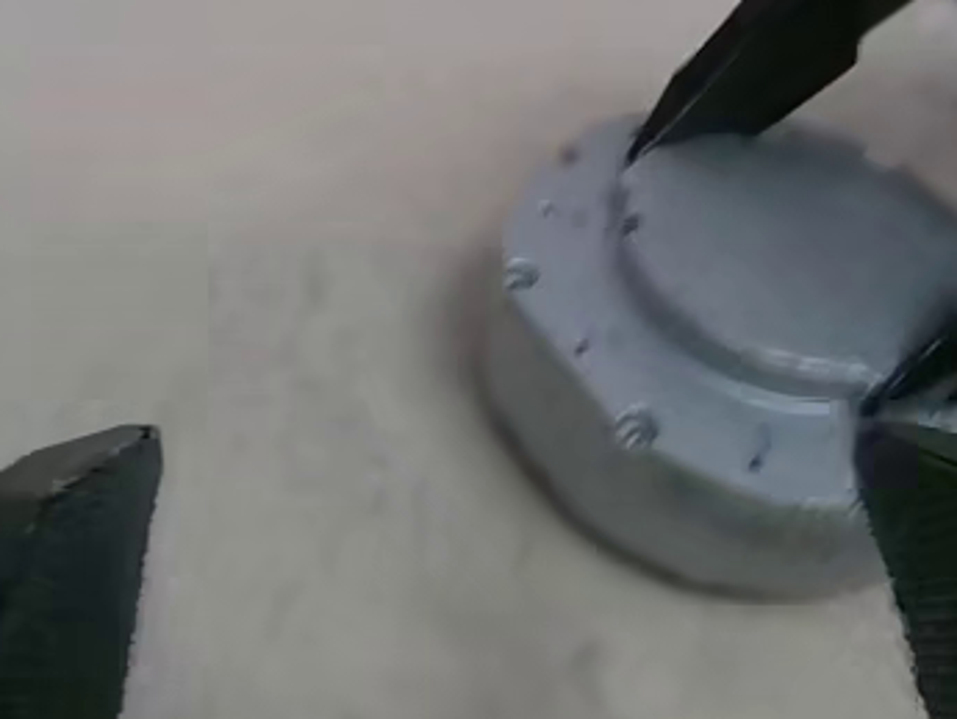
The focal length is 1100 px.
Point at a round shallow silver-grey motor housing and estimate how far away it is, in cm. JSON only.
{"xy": [708, 298], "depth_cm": 17.2}
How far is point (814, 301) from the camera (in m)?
0.17
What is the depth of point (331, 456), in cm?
18.7
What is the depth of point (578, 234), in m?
0.19
